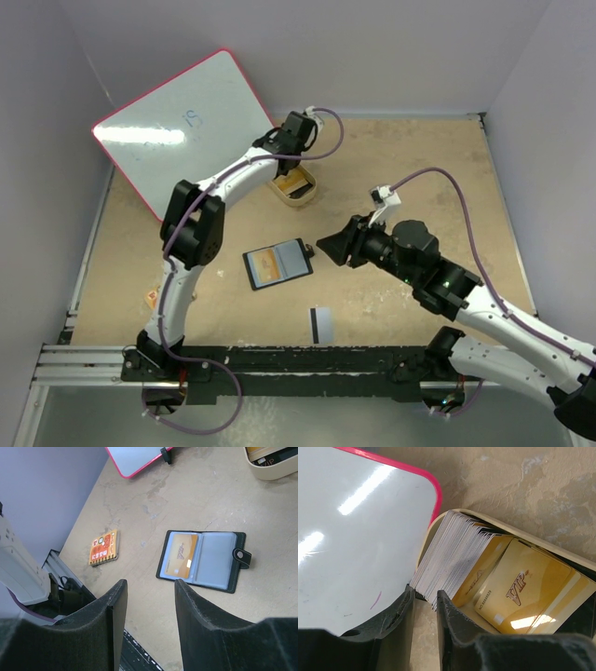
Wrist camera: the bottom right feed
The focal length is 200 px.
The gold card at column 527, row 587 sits 17.9 centimetres from the camera.
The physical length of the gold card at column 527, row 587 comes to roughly 8.5 centimetres.
